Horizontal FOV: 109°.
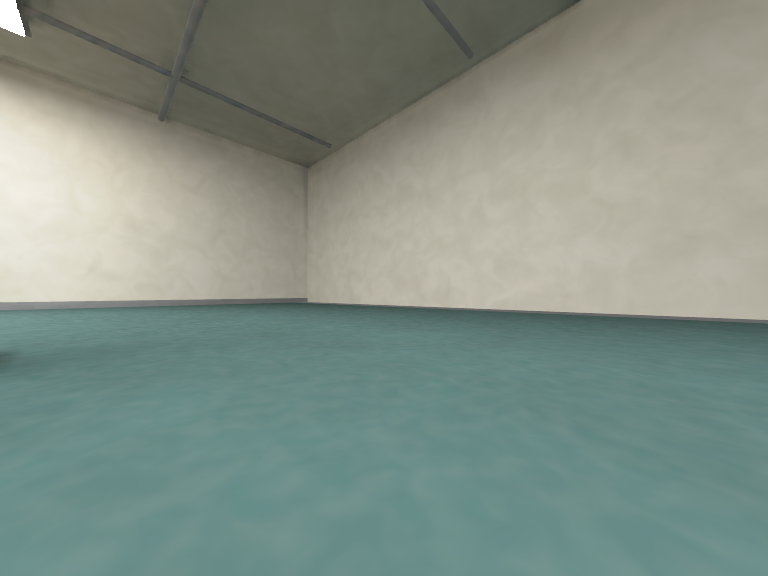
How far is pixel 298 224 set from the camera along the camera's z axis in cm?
652.8

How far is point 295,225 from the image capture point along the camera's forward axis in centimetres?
647.3

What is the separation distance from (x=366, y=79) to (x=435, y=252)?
2650 mm

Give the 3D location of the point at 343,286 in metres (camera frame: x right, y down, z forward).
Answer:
(-0.829, -0.031, 5.666)

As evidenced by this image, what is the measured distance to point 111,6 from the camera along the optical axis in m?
2.94

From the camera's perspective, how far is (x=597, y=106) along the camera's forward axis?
277.6 cm

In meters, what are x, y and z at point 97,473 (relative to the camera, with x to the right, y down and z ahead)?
(-0.324, 0.210, 0.313)

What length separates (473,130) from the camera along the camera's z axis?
3707mm

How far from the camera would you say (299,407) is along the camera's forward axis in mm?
493

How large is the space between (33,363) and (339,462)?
3.557 ft

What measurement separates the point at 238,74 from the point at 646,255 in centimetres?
532.2

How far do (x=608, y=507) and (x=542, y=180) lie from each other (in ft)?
11.66

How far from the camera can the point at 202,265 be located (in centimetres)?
513.3

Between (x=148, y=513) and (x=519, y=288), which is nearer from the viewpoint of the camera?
(x=148, y=513)

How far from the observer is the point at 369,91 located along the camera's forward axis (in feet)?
13.71

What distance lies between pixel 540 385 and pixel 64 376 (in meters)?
1.13

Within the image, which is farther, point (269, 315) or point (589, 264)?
point (589, 264)

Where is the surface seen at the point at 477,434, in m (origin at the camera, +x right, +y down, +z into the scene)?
(0.134, 0.210, 0.398)

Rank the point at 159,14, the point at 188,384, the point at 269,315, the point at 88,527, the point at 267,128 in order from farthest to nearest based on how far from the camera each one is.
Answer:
the point at 267,128 → the point at 159,14 → the point at 269,315 → the point at 188,384 → the point at 88,527

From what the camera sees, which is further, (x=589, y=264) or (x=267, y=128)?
(x=267, y=128)

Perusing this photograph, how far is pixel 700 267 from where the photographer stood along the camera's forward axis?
2284 millimetres

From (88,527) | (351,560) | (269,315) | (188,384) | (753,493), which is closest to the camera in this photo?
(351,560)

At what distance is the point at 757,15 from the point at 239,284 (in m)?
7.01
